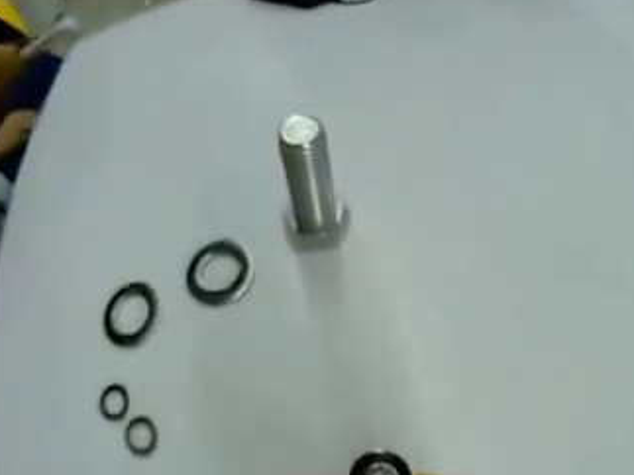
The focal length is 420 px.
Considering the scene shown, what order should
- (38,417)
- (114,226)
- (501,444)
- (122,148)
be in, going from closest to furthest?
(501,444) → (38,417) → (114,226) → (122,148)

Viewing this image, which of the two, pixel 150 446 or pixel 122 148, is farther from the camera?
pixel 122 148

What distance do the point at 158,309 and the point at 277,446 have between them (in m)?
0.094

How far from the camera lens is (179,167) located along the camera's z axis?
257 mm

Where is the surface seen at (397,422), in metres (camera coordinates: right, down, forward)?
(0.033, 0.077, 0.159)

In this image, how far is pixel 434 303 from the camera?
0.615 feet

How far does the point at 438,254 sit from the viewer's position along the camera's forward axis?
201 millimetres

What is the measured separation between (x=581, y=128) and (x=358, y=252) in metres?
0.190

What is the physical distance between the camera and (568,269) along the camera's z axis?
0.188 meters

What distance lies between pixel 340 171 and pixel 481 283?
3.98 inches

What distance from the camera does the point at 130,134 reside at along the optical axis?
0.941 ft

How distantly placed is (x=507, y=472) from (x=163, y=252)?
0.204m

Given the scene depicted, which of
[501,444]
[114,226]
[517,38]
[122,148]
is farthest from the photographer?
[517,38]

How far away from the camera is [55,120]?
12.77 inches

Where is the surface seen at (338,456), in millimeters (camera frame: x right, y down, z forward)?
(7, 90, 155)

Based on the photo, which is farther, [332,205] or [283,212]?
[283,212]

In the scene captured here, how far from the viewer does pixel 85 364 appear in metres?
0.191

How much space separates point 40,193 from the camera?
0.892 ft

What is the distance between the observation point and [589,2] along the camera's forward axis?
1.229ft

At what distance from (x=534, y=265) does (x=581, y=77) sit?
207 mm

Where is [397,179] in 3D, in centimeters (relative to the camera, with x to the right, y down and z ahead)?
(4.5, -3.3, 23.1)

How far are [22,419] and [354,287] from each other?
0.203 m

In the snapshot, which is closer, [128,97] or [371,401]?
[371,401]
